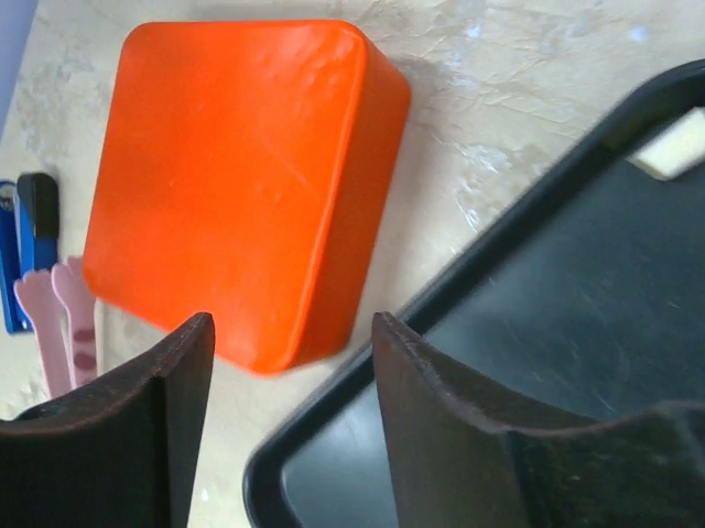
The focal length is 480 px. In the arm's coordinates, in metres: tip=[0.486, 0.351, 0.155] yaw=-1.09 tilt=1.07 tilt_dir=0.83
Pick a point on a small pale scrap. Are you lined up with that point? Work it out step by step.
Small pale scrap: pixel (695, 136)
Going straight down, the gripper lands at: (427, 313)
Offset right in the picture ≈ 0.118 m
Offset up in the picture ≈ 0.071 m
Picture right, in the arm's axes = (cos(yaw), sin(yaw)) = (cos(-1.09), sin(-1.09)) = (0.462, -0.887)
Picture up, in the arm's axes = (-sin(yaw), cos(yaw)) = (0.887, 0.462)
Move = offset right × picture right + offset up × picture up = 0.118 × (0.462, -0.887) + 0.071 × (0.887, 0.462) = (0.117, -0.072) m
Goal = tip + move = (0.486, 0.351) + (0.117, -0.072) = (0.603, 0.279) m
Distance to move = √(0.117² + (-0.072)²) = 0.137 m
Lined up (within 0.02 m)? 0.137 ≥ 0.02, so no
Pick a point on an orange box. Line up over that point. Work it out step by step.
Orange box: pixel (260, 105)
Going straight down, the gripper lands at: (427, 313)
Offset right in the picture ≈ -0.066 m
Offset up in the picture ≈ 0.111 m
Picture right, in the arm's axes = (cos(yaw), sin(yaw)) = (cos(-1.09), sin(-1.09)) = (0.462, -0.887)
Picture up, in the arm's axes = (-sin(yaw), cos(yaw)) = (0.887, 0.462)
Move = offset right × picture right + offset up × picture up = -0.066 × (0.462, -0.887) + 0.111 × (0.887, 0.462) = (0.068, 0.110) m
Goal = tip + move = (0.486, 0.351) + (0.068, 0.110) = (0.554, 0.461) m
Distance to move = √(0.068² + 0.110²) = 0.129 m
Lined up to begin with (within 0.02 m)? 0.129 ≥ 0.02, so no
